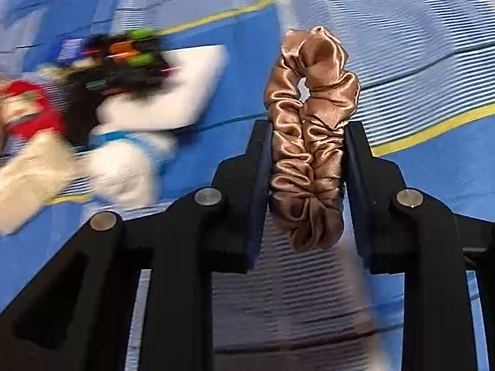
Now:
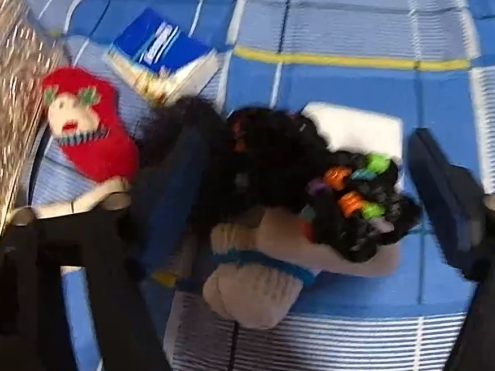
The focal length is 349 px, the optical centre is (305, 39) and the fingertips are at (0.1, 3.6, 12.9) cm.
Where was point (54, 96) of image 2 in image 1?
[6, 99]
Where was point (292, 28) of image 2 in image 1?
[154, 18]
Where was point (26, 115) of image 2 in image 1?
out of view
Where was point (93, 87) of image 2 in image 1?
[32, 88]
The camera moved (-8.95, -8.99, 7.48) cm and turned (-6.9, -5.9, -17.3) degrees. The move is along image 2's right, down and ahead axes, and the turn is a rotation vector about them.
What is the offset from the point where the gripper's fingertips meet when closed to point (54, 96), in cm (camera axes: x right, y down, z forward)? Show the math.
Same point in image 1: (6, 99)
Lens distortion: too large to triangulate
Estimated depth ≈ 17.8 cm
Right of the camera ≈ -16.1 cm
Down from the camera ≈ 3.7 cm
Offset = (right, down, depth) − fingertips = (-16.1, 3.7, 17.8) − (0.1, 3.6, 12.9) = (-16.2, 0.1, 4.9) cm
Between the fingers? no
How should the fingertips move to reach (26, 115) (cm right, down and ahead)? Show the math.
Same point in image 1: out of view, so can't triangulate
Estimated depth ≈ 17.2 cm
Right of the camera ≈ -18.5 cm
Down from the camera ≈ 5.0 cm
Offset = (right, down, depth) − fingertips = (-18.5, 5.0, 17.2) − (0.1, 3.6, 12.9) = (-18.6, 1.4, 4.3) cm
Between the fingers? no
